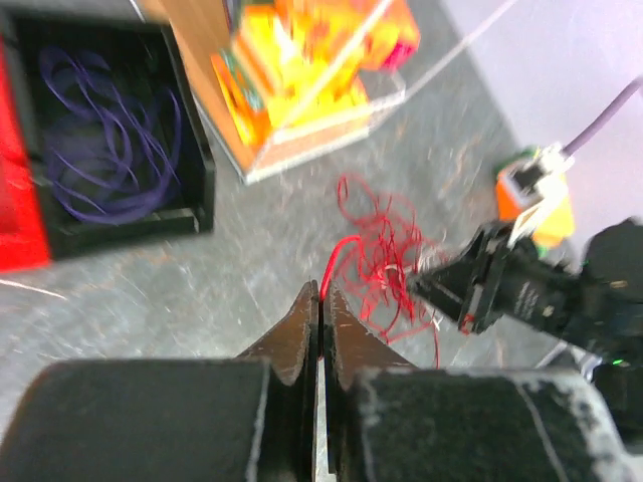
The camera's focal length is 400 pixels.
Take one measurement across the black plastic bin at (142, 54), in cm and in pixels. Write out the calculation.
True size ≈ 11.9 cm
Opposite edges: (23, 138), (193, 101)
Size in the image = sqrt((193 - 23)^2 + (138 - 101)^2) = 174 px
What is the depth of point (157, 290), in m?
0.333
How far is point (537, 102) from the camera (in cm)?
68.7
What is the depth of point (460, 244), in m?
0.535
